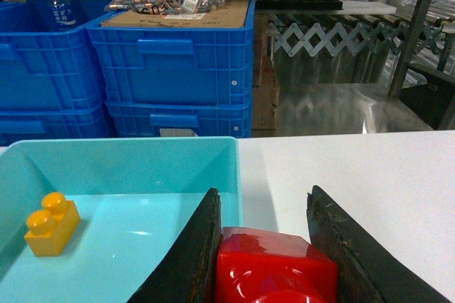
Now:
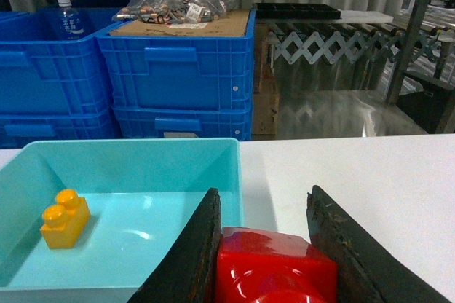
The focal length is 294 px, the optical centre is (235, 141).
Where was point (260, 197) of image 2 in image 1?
[260, 196]
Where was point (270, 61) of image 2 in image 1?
[270, 53]
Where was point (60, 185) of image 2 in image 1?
[48, 186]
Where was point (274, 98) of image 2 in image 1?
[275, 92]
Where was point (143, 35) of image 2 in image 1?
[136, 26]
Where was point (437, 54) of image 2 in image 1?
[441, 47]
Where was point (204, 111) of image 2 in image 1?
[201, 106]
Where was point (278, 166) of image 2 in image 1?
[279, 165]
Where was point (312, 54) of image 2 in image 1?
[313, 46]
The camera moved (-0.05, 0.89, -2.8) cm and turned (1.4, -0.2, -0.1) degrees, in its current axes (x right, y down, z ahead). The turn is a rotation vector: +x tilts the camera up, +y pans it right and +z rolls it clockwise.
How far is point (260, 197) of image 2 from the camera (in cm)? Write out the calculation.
In image 1: (260, 196)
Lens distortion: small
Corrected for the turn = (260, 196) rotated by (-1.4, 0.2, 0.1) degrees = (261, 204)
Parallax in y = 204 - 197 = 7 px, too small to triangulate
Depth by eye: about 47.6 cm
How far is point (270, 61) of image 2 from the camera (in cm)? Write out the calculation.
In image 1: (270, 53)
Lens distortion: small
Corrected for the turn = (270, 53) rotated by (-1.4, 0.2, 0.1) degrees = (271, 61)
Parallax in x = 271 - 270 = 1 px, too small to triangulate
Depth by eye: about 144.7 cm
